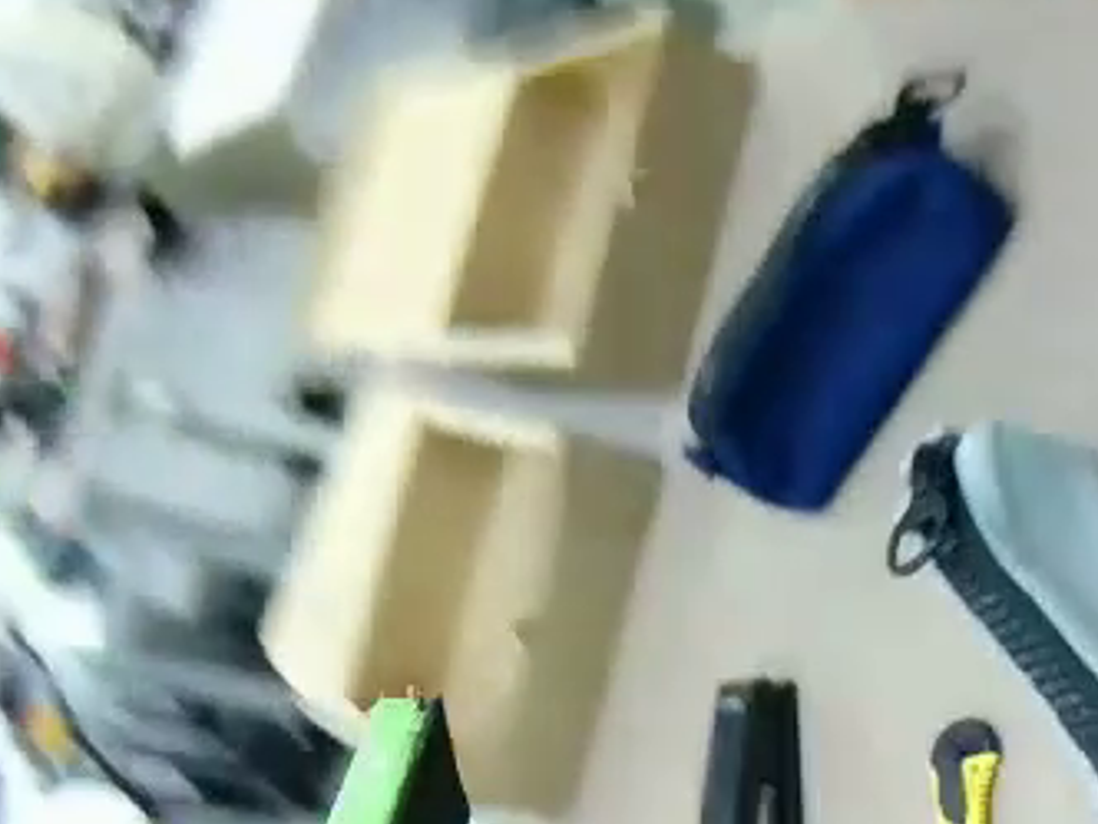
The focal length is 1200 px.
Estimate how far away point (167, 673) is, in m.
2.456
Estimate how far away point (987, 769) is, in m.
0.533
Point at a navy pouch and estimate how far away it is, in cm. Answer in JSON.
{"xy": [894, 233], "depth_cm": 60.3}
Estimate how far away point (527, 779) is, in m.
0.728
